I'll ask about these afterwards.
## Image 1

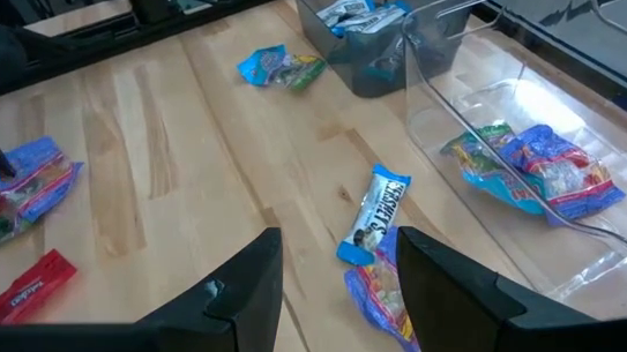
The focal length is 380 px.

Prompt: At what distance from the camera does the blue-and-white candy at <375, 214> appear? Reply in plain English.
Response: Relative to the camera, the blue-and-white candy at <375, 214> sits at a depth of 11.7 inches.

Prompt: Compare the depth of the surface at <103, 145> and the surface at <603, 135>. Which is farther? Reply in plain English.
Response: Between the surface at <603, 135> and the surface at <103, 145>, the one that lies farther from the camera is the surface at <103, 145>.

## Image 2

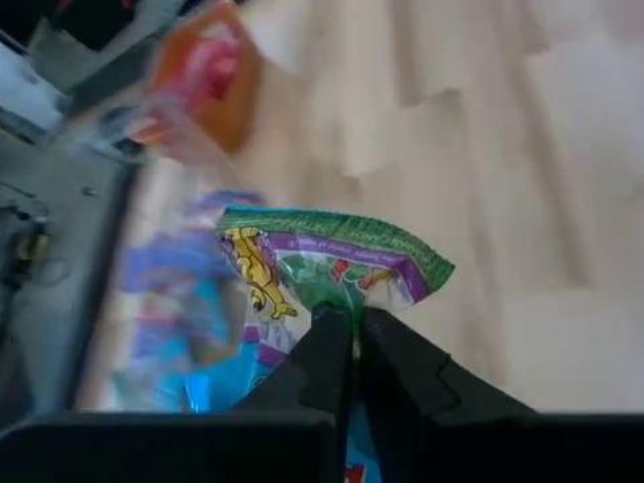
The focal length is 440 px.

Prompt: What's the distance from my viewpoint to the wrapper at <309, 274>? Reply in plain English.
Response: In this image, the depth of the wrapper at <309, 274> is roughly 4.3 inches.

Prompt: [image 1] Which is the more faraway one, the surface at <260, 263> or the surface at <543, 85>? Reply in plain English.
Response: Of the surface at <260, 263> and the surface at <543, 85>, the more remote from the camera is the surface at <543, 85>.

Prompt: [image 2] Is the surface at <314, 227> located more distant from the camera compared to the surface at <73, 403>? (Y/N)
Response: N

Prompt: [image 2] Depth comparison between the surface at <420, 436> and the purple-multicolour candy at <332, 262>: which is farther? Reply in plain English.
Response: Of the surface at <420, 436> and the purple-multicolour candy at <332, 262>, the one with the larger depth is the purple-multicolour candy at <332, 262>.

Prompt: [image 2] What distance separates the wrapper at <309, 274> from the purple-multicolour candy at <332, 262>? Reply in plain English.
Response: Measured in 3D, the distance from the wrapper at <309, 274> to the purple-multicolour candy at <332, 262> is 0.3 inches.

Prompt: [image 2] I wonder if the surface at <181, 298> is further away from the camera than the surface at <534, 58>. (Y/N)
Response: Y

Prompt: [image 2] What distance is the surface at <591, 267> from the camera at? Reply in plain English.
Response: The camera is separated from the surface at <591, 267> by 8.1 inches.

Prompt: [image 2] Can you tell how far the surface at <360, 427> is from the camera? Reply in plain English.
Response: The camera sees the surface at <360, 427> at a depth of 3.8 inches.

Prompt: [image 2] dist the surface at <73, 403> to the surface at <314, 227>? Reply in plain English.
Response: Straight-line distance, the surface at <73, 403> to the surface at <314, 227>: 14.8 inches.

